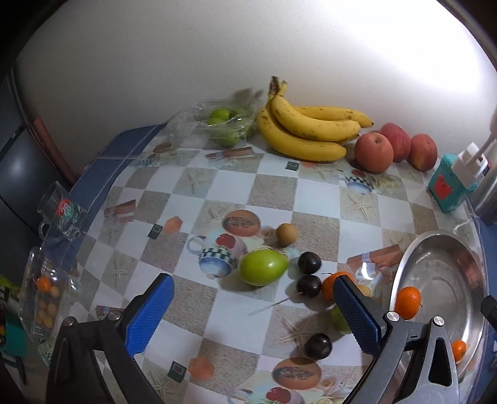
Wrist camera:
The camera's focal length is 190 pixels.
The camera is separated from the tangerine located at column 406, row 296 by 5.7 in.
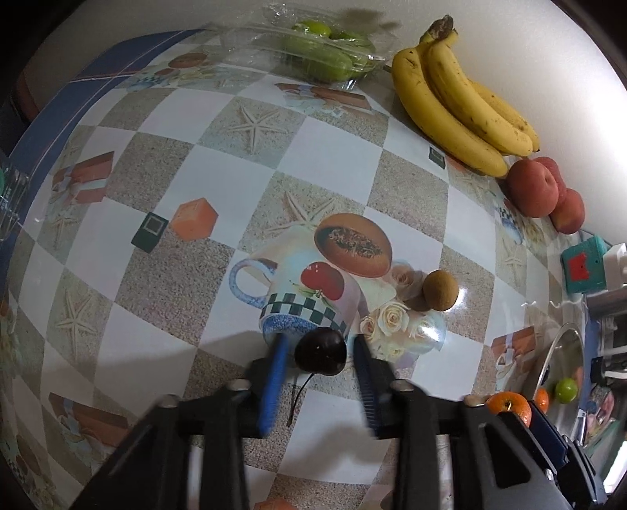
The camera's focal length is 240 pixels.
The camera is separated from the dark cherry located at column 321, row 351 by 4.4 in.
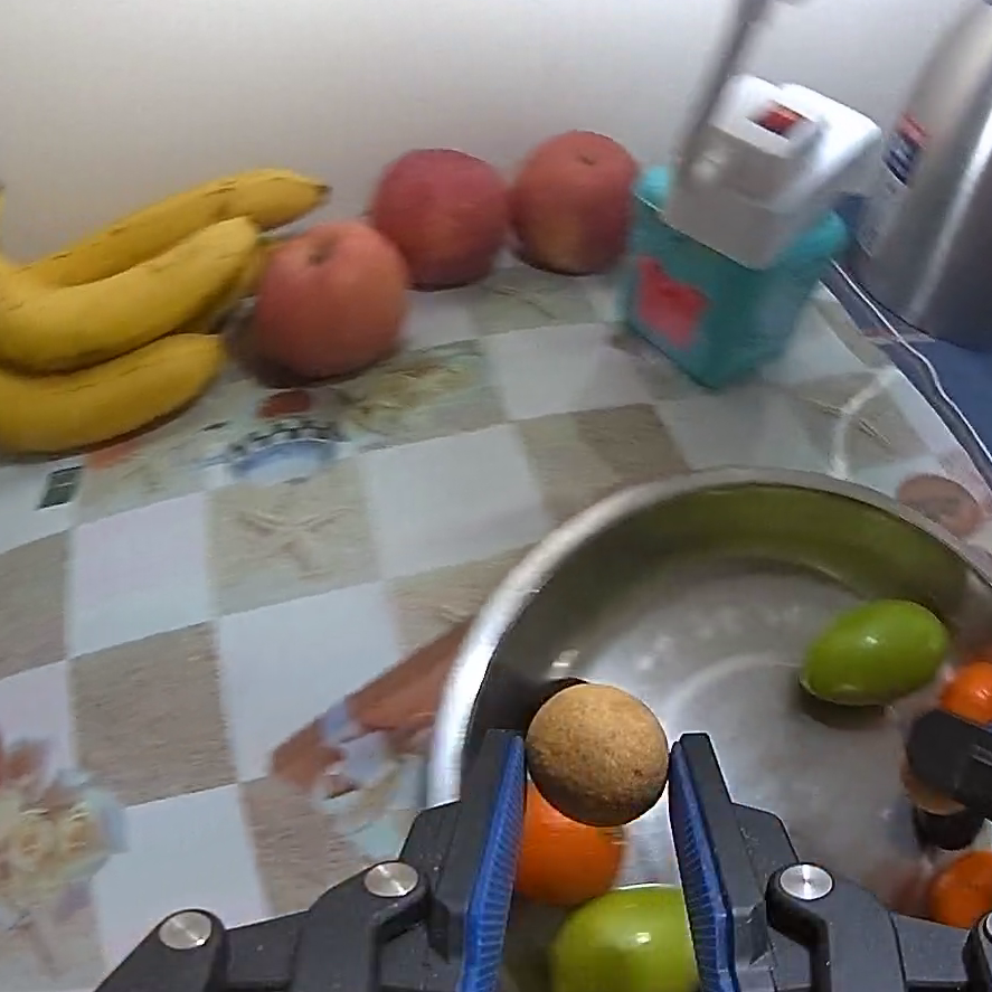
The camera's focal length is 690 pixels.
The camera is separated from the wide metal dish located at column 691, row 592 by 9.9 in.
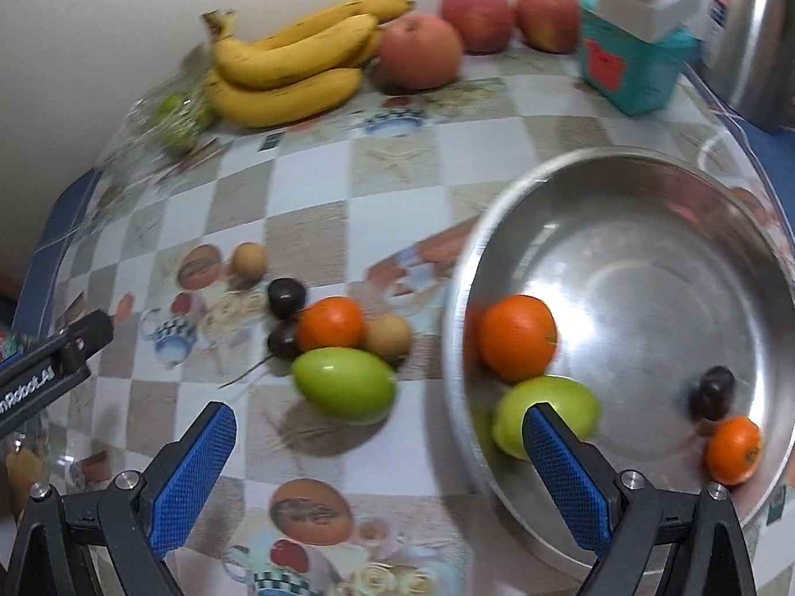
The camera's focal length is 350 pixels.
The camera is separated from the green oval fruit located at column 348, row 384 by 5.8 in.
